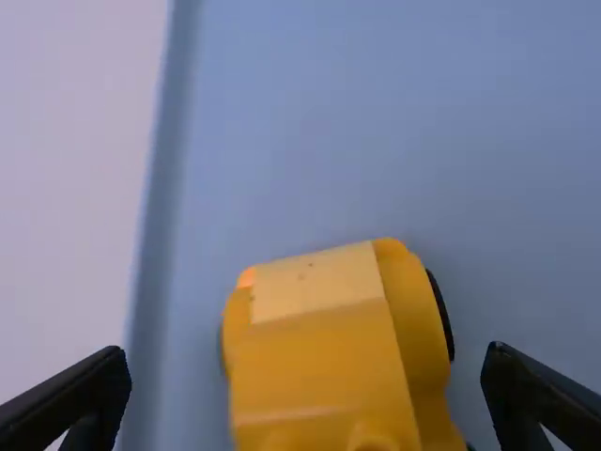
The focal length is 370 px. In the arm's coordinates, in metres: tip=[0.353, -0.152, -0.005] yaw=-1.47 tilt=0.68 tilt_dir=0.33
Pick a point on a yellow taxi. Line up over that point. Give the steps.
Yellow taxi: at (319, 367)
Spot straight below the gripper: (304, 364)
Offset right in the picture ≈ 0.006 m
Offset up in the picture ≈ 0.002 m
Picture right, in the arm's axes = (cos(yaw), sin(yaw)) = (cos(-1.47), sin(-1.47)) = (0.101, -0.995)
Picture up, in the arm's axes = (-sin(yaw), cos(yaw)) = (0.995, 0.101)
Move = offset right × picture right + offset up × picture up = 0.006 × (0.101, -0.995) + 0.002 × (0.995, 0.101) = (0.003, -0.006) m
New position = tip + move = (0.353, -0.152) + (0.003, -0.006) = (0.356, -0.158) m
Length of the move = √(0.003² + (-0.006)²) = 0.007 m
Lined up already (within 0.02 m)? 0.007 < 0.02, so yes
